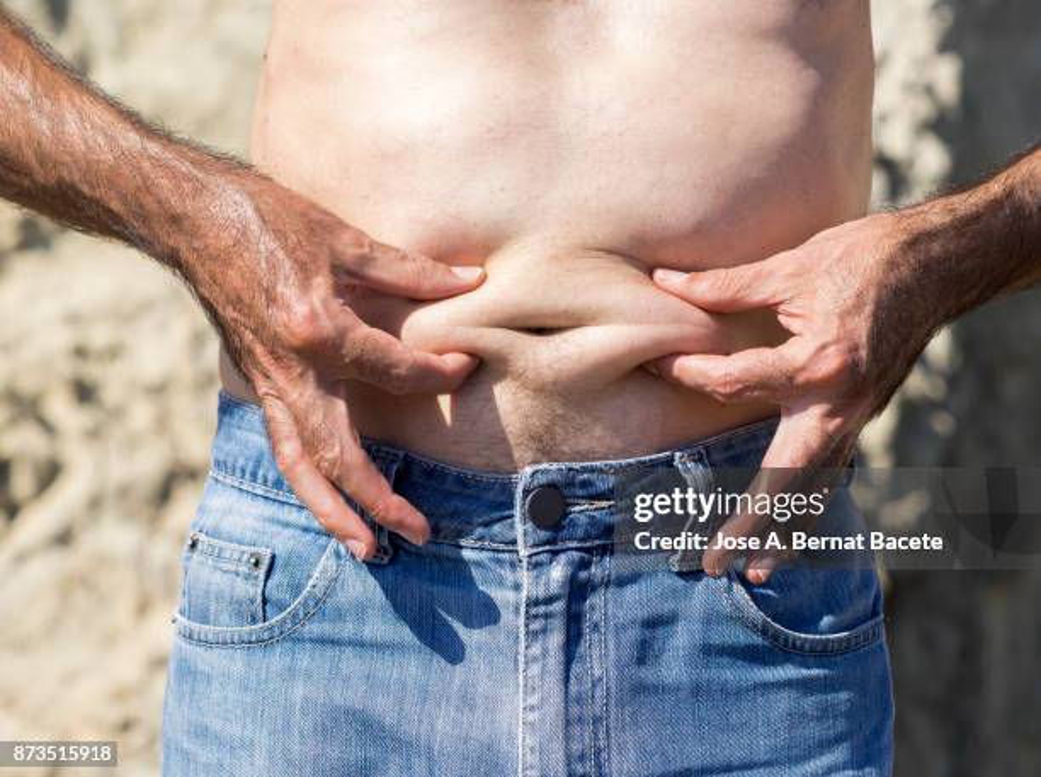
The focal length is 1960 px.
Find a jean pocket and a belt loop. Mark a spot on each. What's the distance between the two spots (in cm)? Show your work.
Jean pocket: at (252, 568), depth ~ 96.3 cm
Belt loop: at (698, 483), depth ~ 95.0 cm
Offset across the image ~ 22.2 cm
Depth offset = 96.3 - 95.0 = 1.3 cm
Distance = sqrt(offset across the image**2 + depth offset**2) = sqrt(22.2**2 + 1.3**2) = 22.2 cm
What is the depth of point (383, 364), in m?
0.91
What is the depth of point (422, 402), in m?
0.95
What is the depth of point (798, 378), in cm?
92.7
